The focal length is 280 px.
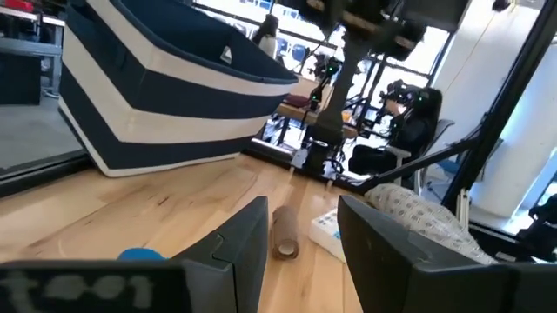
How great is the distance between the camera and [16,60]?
2.689 m

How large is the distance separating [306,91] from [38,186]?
1.978 metres

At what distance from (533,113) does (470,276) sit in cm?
447.5

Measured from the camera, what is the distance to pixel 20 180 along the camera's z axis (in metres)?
0.377

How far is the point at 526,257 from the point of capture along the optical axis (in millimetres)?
728

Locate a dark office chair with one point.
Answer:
[441, 130]

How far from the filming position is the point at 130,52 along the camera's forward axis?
314 millimetres

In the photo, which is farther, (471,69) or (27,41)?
(471,69)

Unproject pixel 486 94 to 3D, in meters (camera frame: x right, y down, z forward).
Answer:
(2.661, -0.843, 3.613)

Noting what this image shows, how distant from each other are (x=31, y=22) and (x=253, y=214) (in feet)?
14.319

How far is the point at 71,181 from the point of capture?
1.423 feet

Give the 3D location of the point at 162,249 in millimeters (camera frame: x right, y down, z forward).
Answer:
(-151, 116, 357)

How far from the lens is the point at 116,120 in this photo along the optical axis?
1.225ft

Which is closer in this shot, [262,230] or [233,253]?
[233,253]

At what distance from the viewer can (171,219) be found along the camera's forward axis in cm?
42.3

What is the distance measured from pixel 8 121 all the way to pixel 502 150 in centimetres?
531.7

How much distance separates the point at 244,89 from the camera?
16.83 inches

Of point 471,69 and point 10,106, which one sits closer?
point 10,106
